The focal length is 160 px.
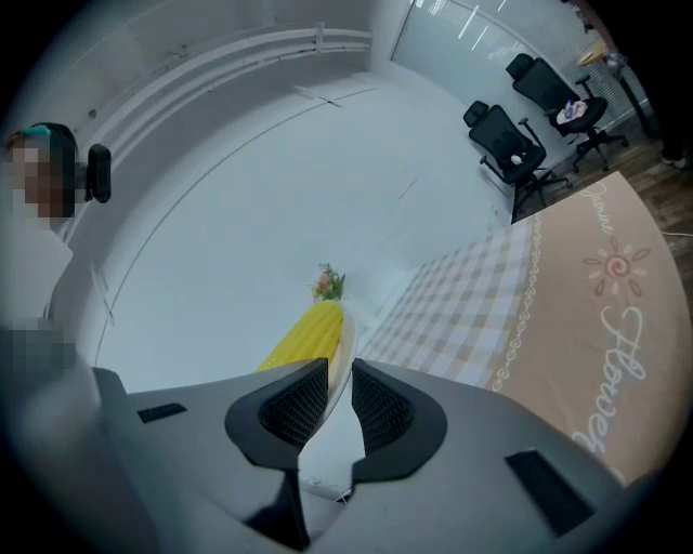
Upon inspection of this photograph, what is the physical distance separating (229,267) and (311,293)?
448 mm

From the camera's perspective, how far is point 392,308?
0.699 meters

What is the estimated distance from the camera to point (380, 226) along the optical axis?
85.7 cm

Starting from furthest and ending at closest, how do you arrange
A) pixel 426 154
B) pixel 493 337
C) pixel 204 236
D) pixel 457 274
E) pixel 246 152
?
pixel 426 154
pixel 246 152
pixel 204 236
pixel 457 274
pixel 493 337

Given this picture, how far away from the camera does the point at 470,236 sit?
38.55 inches

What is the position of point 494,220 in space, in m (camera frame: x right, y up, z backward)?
(1.292, 0.479, -1.089)

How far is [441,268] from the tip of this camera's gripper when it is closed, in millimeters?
586

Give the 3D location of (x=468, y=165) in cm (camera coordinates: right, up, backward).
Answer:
(116.9, 105.3, -116.2)

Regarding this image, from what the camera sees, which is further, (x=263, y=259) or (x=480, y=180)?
(x=480, y=180)

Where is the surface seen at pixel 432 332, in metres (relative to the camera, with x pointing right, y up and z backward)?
(0.219, -0.145, -0.371)

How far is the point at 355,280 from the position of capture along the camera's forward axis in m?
0.791

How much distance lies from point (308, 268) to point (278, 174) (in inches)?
24.36

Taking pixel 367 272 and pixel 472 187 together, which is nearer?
pixel 367 272

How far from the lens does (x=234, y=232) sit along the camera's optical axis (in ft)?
2.500

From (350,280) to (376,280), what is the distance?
132mm

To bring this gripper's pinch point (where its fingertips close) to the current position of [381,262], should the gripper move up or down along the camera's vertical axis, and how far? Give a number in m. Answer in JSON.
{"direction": "up", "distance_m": 0.119}

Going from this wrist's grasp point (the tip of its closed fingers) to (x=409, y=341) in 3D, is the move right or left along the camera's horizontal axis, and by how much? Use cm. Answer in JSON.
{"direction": "right", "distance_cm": 18.9}

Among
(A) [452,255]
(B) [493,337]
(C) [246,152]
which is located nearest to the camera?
(B) [493,337]

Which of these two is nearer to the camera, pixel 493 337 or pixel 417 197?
pixel 493 337

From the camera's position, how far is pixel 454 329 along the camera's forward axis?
1.030 ft

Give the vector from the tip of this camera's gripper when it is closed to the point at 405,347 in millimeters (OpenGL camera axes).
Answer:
(174, -151, -313)

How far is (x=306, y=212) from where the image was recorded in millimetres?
828

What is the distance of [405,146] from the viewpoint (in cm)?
102.5

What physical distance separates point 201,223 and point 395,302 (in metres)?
1.143

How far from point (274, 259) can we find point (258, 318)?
30.1 cm

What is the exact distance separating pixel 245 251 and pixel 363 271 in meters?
0.610

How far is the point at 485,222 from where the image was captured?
1050mm
